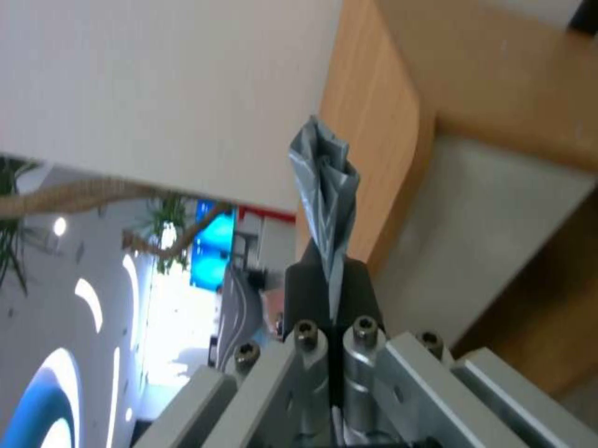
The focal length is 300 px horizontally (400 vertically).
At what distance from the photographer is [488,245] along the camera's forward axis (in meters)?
0.30

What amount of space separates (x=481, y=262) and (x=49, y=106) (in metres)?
0.78

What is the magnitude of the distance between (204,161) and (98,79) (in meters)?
0.23

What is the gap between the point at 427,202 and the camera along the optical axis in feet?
0.86

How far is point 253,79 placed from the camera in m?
0.59

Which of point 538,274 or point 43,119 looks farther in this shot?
point 43,119

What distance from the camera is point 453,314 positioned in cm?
36.8

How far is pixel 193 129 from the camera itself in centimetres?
64.2

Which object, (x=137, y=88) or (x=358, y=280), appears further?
(x=137, y=88)

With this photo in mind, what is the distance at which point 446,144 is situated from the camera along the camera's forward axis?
0.23m

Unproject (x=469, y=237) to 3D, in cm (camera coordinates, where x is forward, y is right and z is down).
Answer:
(29.4, 16.6, 1.0)

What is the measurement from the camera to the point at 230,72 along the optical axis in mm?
579

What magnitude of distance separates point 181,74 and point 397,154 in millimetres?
480

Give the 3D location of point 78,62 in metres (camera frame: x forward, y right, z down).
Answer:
(0.562, -0.410, -0.225)

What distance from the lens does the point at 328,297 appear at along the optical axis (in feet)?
0.38

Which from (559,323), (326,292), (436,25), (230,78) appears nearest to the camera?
(326,292)

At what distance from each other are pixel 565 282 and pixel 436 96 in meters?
0.40

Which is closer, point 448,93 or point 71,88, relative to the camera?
point 448,93

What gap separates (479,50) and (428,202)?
162 millimetres

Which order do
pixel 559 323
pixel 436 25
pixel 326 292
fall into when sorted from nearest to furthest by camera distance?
pixel 326 292 < pixel 436 25 < pixel 559 323

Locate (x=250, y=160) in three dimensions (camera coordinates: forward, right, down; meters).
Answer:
(0.685, -0.108, -0.106)

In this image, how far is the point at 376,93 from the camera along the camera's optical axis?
305 mm

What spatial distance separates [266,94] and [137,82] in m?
0.25
